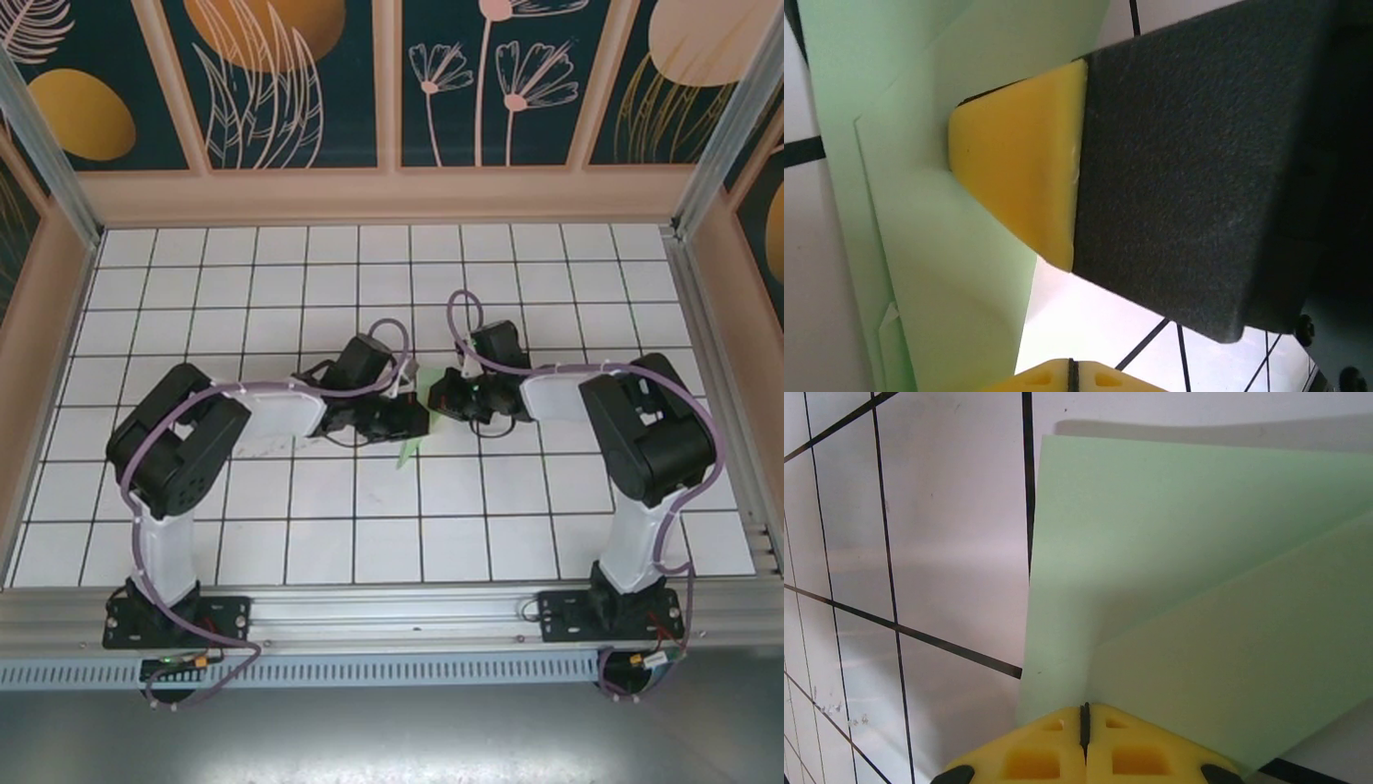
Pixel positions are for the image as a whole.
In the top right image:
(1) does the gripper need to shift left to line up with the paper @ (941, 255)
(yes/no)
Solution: Yes.
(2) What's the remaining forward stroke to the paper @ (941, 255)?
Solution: 1.0cm.
